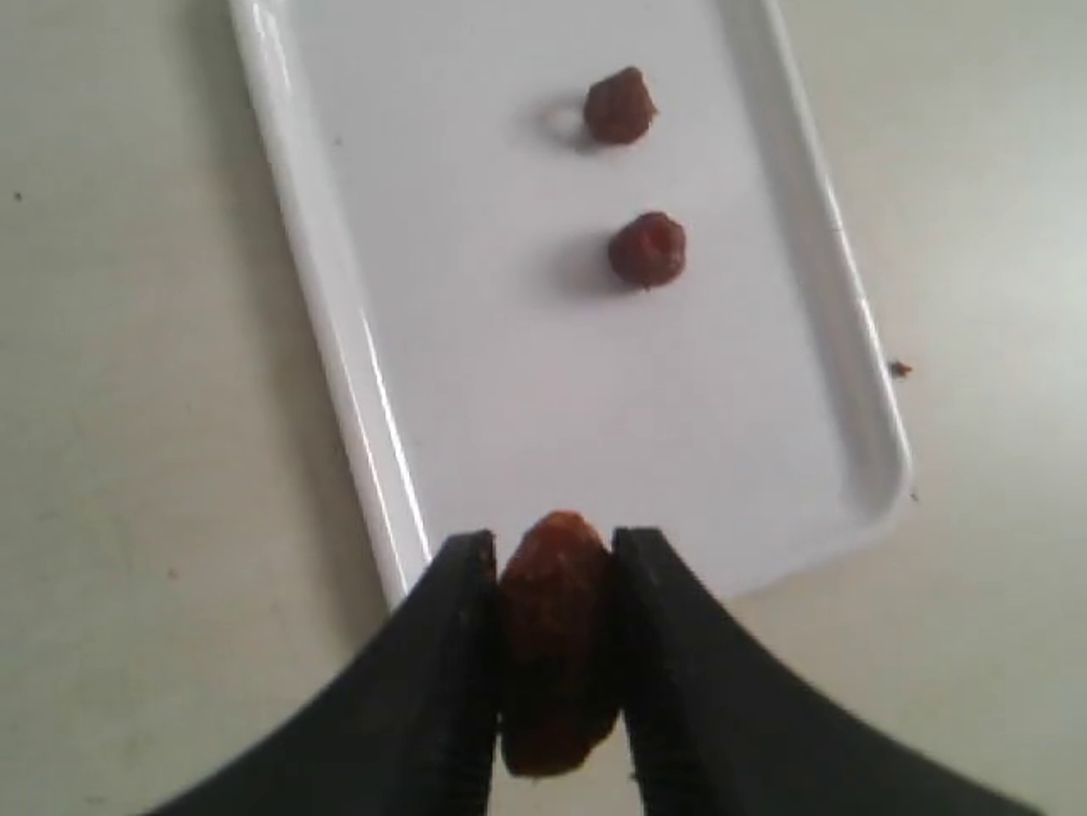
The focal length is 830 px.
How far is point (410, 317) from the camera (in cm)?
27.6
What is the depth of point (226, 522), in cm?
25.4
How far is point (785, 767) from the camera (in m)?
0.063
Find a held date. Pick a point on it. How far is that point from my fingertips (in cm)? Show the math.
Where the fingertips would meet: pixel (553, 592), depth ≈ 12.0 cm
Held date: pixel (556, 653), depth ≈ 10.2 cm
Forward = object depth - fingertip depth = 10.2 - 12.0 = -1.8 cm
Right of the fingertips ≈ 0.0 cm
Down from the fingertips ≈ 0.3 cm
Distance = √(forward² + right² + down²) = √((-1.8)² + 0.0² + 0.3²) = 1.8 cm
